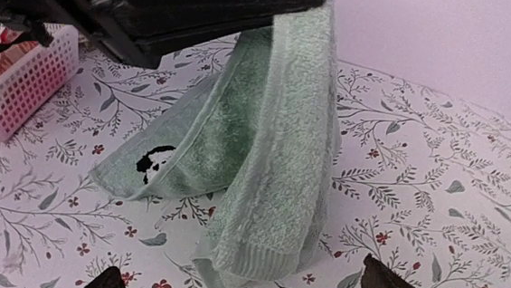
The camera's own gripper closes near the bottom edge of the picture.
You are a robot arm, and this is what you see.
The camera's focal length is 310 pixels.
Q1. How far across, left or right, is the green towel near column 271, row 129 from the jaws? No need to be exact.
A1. 1 cm right

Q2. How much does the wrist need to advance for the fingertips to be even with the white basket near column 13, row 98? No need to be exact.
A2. 27 cm

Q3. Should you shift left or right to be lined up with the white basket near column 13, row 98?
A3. Left

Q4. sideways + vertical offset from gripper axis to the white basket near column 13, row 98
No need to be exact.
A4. 32 cm left and 3 cm down

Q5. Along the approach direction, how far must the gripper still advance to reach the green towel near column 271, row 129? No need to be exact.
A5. 4 cm

